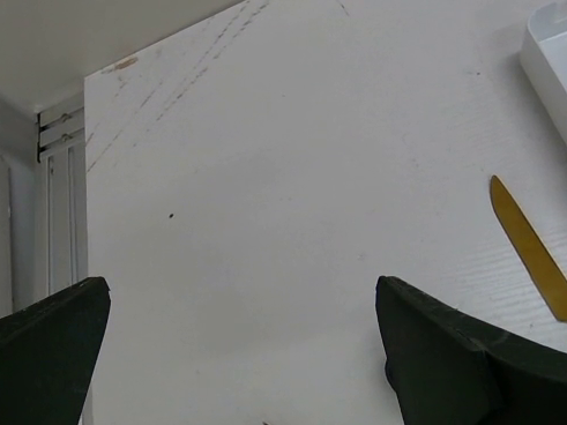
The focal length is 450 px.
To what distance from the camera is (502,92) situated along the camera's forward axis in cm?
35.1

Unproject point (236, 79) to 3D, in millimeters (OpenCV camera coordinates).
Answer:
(-46, -128, 440)

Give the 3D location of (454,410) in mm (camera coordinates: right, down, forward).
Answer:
(35, 41, 92)

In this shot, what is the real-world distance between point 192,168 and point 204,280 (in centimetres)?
11.0

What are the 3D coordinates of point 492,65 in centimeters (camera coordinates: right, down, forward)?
(16.0, -11.3, 36.2)

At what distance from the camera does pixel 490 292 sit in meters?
0.30

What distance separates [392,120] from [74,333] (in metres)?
0.31

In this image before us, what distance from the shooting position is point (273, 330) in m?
0.34

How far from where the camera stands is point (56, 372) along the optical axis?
109 mm

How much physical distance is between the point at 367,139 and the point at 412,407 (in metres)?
0.28

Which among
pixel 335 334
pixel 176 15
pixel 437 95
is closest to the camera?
pixel 335 334

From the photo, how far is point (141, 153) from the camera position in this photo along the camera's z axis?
44.7cm

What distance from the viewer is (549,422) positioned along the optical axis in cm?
6.3

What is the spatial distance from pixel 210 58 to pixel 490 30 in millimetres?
253

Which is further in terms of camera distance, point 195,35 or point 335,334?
point 195,35

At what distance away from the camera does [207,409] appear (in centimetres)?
33.1

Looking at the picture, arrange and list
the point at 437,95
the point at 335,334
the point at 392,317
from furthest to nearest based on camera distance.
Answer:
the point at 437,95 > the point at 335,334 > the point at 392,317

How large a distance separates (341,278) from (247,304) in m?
0.08

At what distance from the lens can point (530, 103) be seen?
0.34 metres

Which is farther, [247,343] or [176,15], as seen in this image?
[176,15]

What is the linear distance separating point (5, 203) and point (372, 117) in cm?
47.0

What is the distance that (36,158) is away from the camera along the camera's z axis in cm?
53.1

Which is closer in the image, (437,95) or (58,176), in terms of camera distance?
(437,95)
